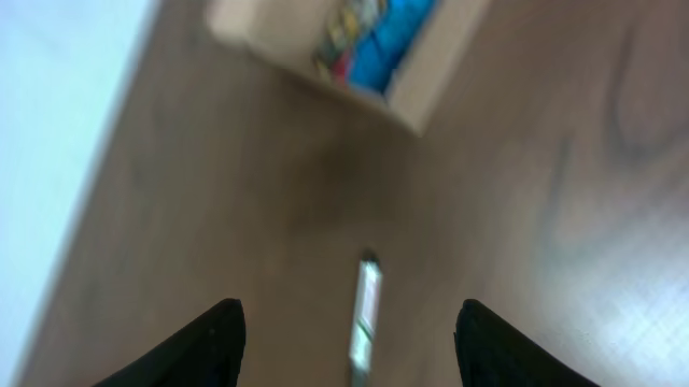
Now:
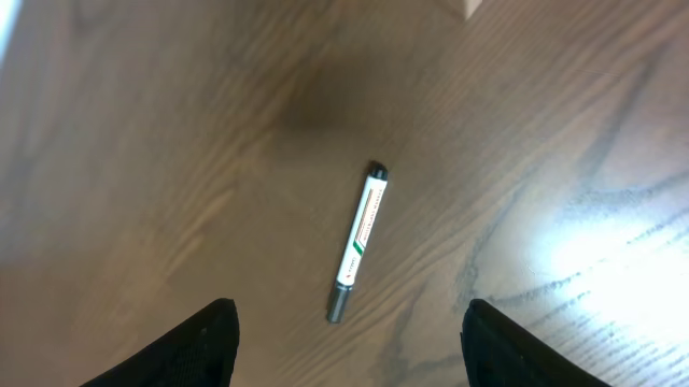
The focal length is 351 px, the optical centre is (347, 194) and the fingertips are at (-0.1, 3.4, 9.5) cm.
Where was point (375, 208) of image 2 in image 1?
[371, 290]
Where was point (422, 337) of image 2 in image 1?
out of view
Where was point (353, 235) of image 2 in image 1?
[356, 313]
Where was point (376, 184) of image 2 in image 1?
[369, 269]
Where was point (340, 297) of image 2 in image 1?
[355, 373]
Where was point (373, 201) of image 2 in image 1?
[368, 283]
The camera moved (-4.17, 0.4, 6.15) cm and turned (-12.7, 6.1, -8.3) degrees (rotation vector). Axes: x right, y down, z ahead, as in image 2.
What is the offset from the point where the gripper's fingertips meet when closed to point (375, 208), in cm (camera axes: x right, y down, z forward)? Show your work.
In image 1: (371, 290)
Lens distortion: small
With the camera's turn undone = (371, 290) rotated by (12.7, -6.1, 8.3) degrees = (325, 210)
Shift in x = 325 - 375 = -50 px
Pixels from centre = 325 - 347 = -22 px
Depth = (focal length * move right - pixels from centre * move ahead) / shift = (351 * (-4.17) - (-22) * 6.15) / (-50) = (-1463.67 - (-135.3)) / (-50) = -1328.37 / (-50) = 26.6 cm
Right of the camera = (x - centre x) * depth / focal length = (375 - 347) * 26.6 / 351 = 2.1 cm
Down from the camera = (y - centre y) * depth / focal length = (208 - 194) * 26.6 / 351 = 1.1 cm
Offset = (right, down, depth) - fingertips = (2.1, 1.1, 26.6) - (-0.1, 3.4, 9.5) = (2.2, -2.3, 17.1) cm
If I closed now, would that point be between the fingertips? no
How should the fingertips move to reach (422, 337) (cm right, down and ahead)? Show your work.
In image 1: out of view, so can't triangulate
Depth by eye: about 28.6 cm
Right of the camera = (x - centre x) * depth / focal length = (422 - 347) * 28.6 / 351 = 6.1 cm
Down from the camera = (y - centre y) * depth / focal length = (337 - 194) * 28.6 / 351 = 11.7 cm
Offset = (right, down, depth) - fingertips = (6.1, 11.7, 28.6) - (-0.1, 3.4, 9.5) = (6.2, 8.3, 19.1) cm
If I closed now, would that point be between the fingertips? no
